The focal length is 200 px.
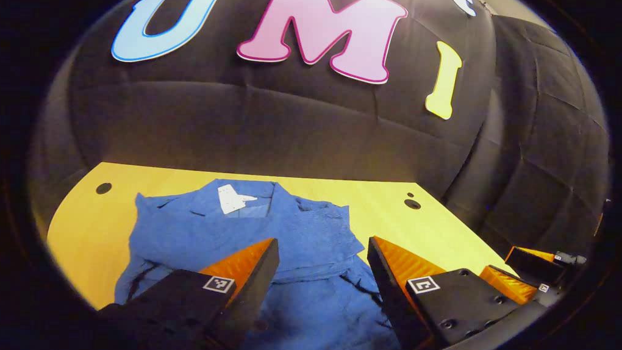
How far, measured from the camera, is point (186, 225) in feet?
0.954

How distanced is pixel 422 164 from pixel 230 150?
1.986ft

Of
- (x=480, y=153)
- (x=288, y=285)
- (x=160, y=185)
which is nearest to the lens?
(x=288, y=285)

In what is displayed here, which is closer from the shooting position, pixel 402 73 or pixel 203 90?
pixel 203 90

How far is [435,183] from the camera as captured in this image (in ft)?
2.222

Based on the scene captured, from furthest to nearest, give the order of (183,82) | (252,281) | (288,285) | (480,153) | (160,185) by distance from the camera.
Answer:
(480,153), (160,185), (183,82), (288,285), (252,281)

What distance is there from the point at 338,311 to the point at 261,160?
0.422 metres

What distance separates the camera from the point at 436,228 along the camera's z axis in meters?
0.421

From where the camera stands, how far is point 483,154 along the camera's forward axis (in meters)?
0.604

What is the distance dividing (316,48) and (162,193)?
1.685 feet

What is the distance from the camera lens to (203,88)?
0.357 m

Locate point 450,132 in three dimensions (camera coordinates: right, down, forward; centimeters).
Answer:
(48.5, -17.1, 54.0)

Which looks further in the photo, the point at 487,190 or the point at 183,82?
the point at 487,190

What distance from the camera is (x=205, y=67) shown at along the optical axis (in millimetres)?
330

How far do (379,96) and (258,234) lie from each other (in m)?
0.451

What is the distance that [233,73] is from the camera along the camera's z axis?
1.165ft

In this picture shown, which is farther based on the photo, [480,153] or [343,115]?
[480,153]

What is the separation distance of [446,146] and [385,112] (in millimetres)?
316

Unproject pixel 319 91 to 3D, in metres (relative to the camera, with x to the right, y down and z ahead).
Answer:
(0.017, -0.221, 0.414)

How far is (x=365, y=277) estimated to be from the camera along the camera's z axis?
25.5cm

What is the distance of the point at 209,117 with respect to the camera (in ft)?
1.311

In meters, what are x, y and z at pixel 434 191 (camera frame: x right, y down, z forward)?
(0.519, 0.079, 0.702)

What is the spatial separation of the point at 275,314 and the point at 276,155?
407mm
